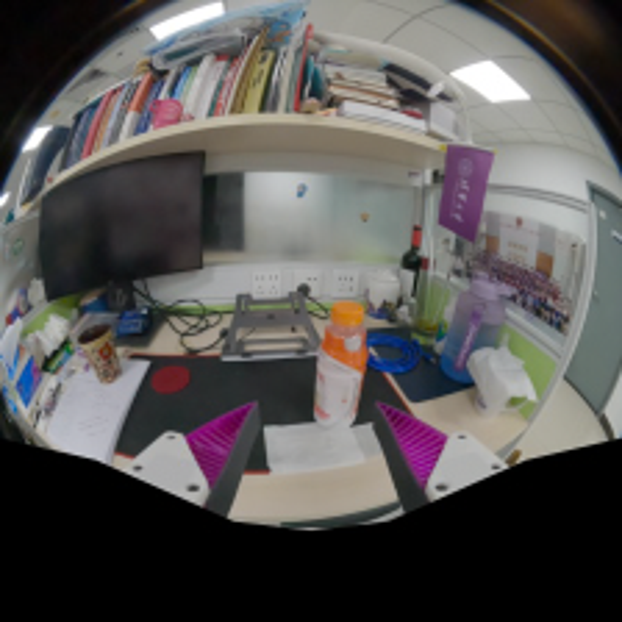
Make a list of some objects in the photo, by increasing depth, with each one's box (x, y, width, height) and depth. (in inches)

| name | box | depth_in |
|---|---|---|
| orange juice bottle | [314, 303, 55, 125] | 10.9 |
| purple pennant flag | [439, 144, 55, 98] | 12.3 |
| black desk mat | [117, 355, 288, 117] | 16.5 |
| black desk mat | [369, 328, 103, 75] | 17.3 |
| blue coiled cable | [367, 333, 63, 42] | 20.8 |
| dark wine bottle | [400, 225, 22, 78] | 26.5 |

